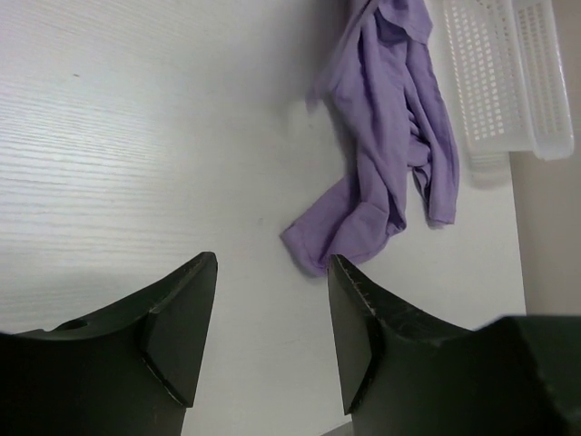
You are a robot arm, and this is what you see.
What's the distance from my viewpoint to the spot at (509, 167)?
728 mm
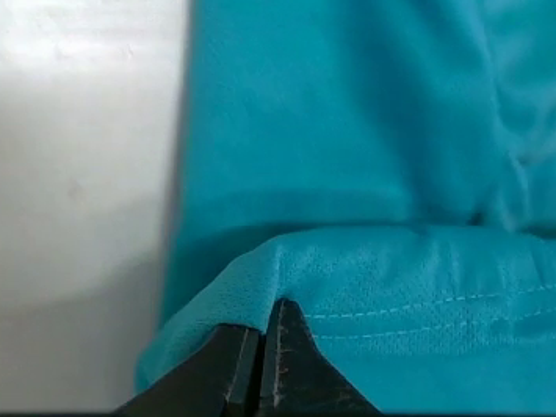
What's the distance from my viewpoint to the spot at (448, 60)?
203 mm
